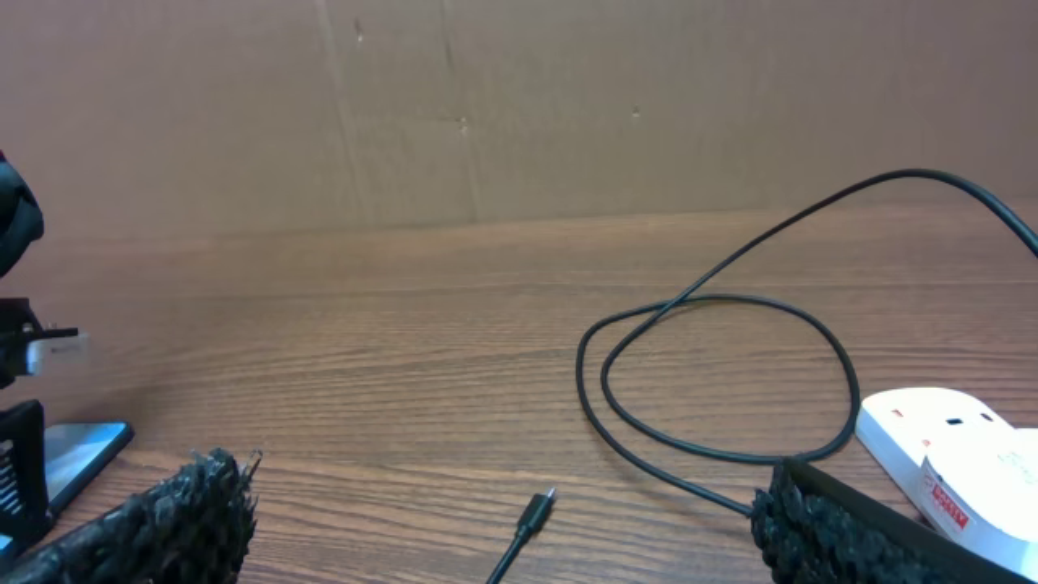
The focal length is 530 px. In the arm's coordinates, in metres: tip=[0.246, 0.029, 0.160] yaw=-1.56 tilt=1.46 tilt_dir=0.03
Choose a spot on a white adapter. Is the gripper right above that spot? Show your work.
White adapter: pixel (957, 456)
Going straight down, the gripper lands: below the picture
Gap right in the picture: about 0.191 m
Gap up in the picture: about 0.106 m
Picture right, in the arm's axes = (cos(yaw), sin(yaw)) = (cos(-1.56), sin(-1.56)) = (0.011, -1.000)
Picture up, in the arm's axes = (-sin(yaw), cos(yaw)) = (1.000, 0.011)
Move = gap right * picture right + gap up * picture up = 0.191 * (0.011, -1.000) + 0.106 * (1.000, 0.011) = (0.108, -0.190) m
New position = tip + move = (0.246, 0.029) + (0.108, -0.190) = (0.354, -0.161) m
Distance to move = sqrt(0.108^2 + (-0.190)^2) = 0.219 m
Lined up (within 0.02 m)? 0.219 >= 0.02, so no
